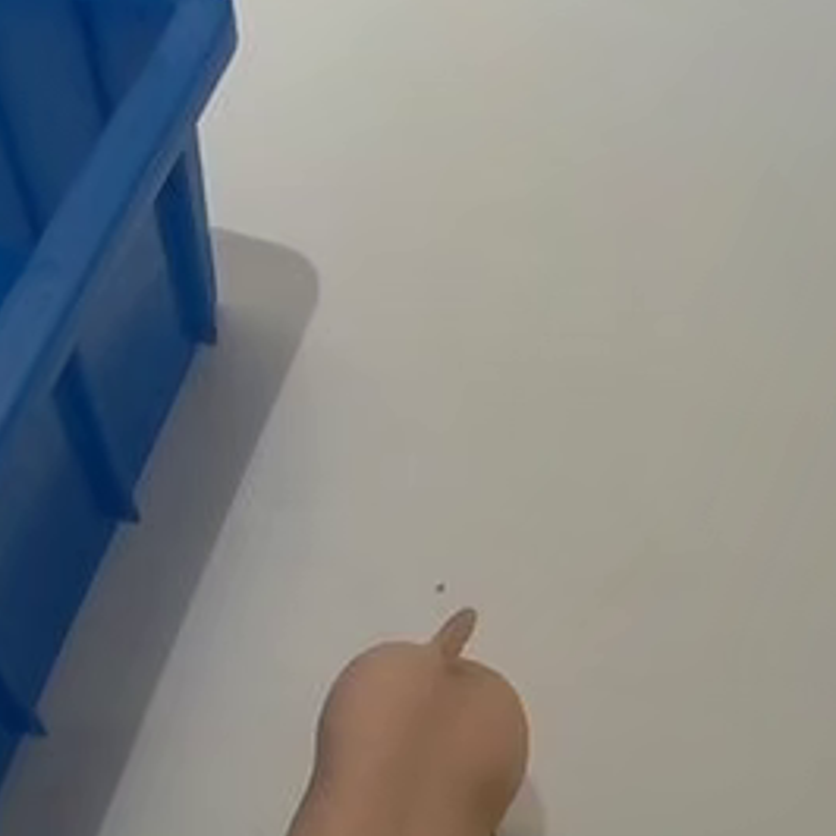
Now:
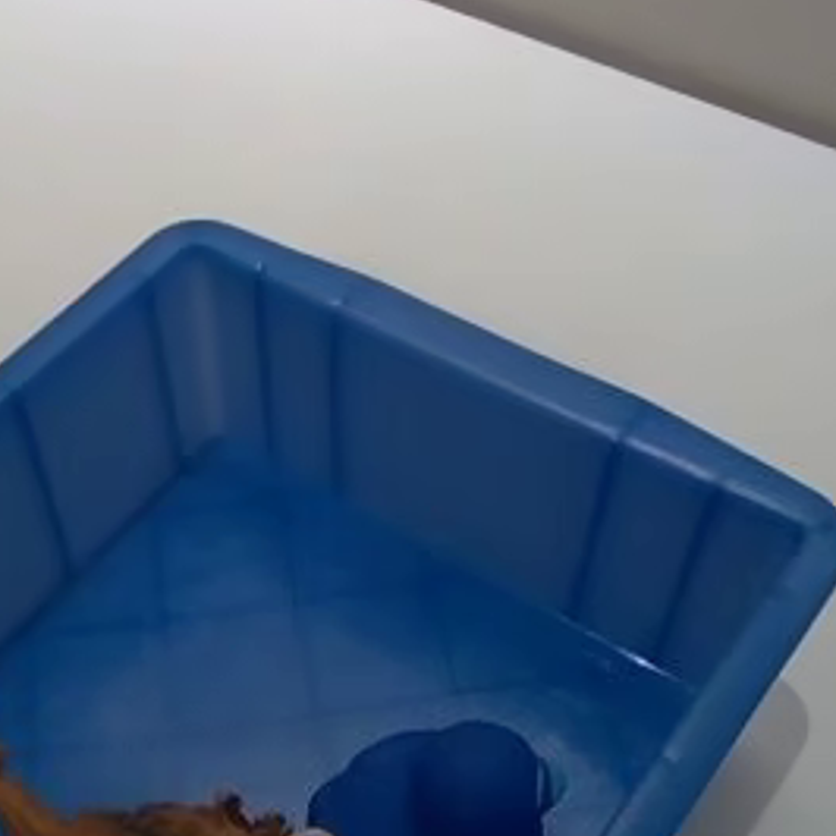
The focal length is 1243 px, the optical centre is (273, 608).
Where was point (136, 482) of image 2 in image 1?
out of view
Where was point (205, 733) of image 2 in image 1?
out of view
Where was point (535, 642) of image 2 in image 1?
[5, 283]
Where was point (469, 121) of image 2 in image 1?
out of view
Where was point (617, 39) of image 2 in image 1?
out of view
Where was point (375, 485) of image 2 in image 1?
out of view
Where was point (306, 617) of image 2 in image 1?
out of view
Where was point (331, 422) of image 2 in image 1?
out of view
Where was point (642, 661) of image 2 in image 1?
hidden
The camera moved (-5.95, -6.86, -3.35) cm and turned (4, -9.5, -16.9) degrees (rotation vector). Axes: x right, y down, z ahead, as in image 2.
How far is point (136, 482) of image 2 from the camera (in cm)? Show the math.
In image 1: out of view, so can't triangulate
Depth ≈ 33.5 cm
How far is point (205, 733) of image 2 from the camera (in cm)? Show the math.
In image 1: out of view, so can't triangulate
Depth ≈ 30.5 cm
